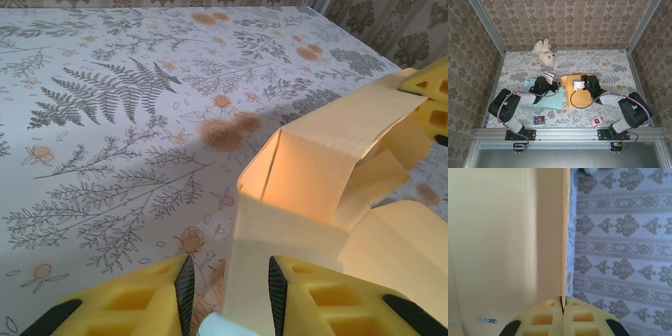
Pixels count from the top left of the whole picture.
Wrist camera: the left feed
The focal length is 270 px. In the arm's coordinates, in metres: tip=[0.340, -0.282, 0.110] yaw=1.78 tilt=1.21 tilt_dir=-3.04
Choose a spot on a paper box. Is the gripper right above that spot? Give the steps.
Paper box: pixel (307, 168)
Going straight down, the gripper lands at: (189, 330)
Gap right in the picture ~ 0.032 m
Gap up in the picture ~ 0.044 m
Picture right, in the arm's axes = (cos(yaw), sin(yaw)) = (cos(1.78), sin(1.78)) = (-0.208, 0.978)
Picture up, in the arm's axes = (-sin(yaw), cos(yaw)) = (-0.978, -0.208)
Move = gap right * picture right + gap up * picture up = 0.032 * (-0.208, 0.978) + 0.044 * (-0.978, -0.208) = (-0.050, 0.022) m
Goal = tip + move = (0.340, -0.282) + (-0.050, 0.022) = (0.290, -0.260) m
Length of the move = sqrt((-0.050)**2 + 0.022**2) = 0.055 m
Lined up (within 0.02 m)? 0.055 >= 0.02, so no
